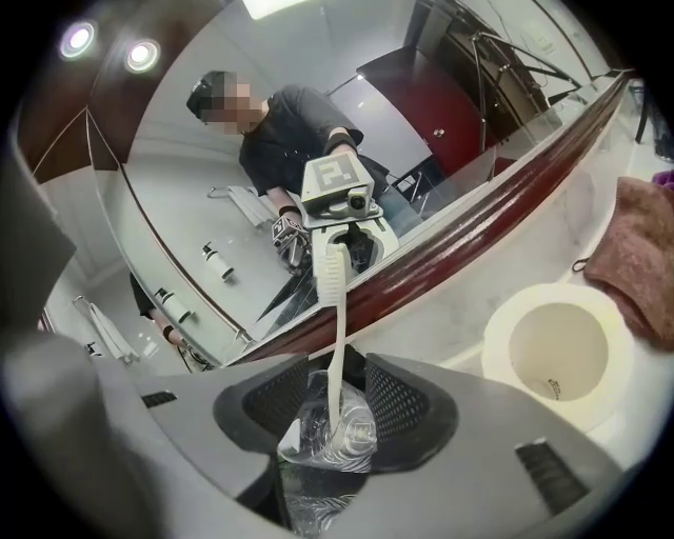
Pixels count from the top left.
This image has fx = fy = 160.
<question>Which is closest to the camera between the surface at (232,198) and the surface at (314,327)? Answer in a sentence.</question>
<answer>In the comparison between the surface at (232,198) and the surface at (314,327), the closer to the camera is the surface at (314,327).</answer>
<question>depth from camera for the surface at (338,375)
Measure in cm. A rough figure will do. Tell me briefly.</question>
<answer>The surface at (338,375) sits 10 cm from the camera.</answer>
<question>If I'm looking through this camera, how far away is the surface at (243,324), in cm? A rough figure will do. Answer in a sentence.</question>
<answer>Relative to the camera, the surface at (243,324) sits at a depth of 57 cm.</answer>
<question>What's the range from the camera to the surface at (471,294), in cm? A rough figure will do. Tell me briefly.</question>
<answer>The scene depth at the surface at (471,294) is 10 cm.</answer>
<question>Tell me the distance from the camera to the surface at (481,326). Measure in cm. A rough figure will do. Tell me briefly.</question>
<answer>The surface at (481,326) sits 11 cm from the camera.</answer>
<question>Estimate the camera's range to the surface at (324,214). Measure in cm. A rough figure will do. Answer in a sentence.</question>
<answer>From the viewpoint of this photo, the surface at (324,214) is 20 cm away.</answer>
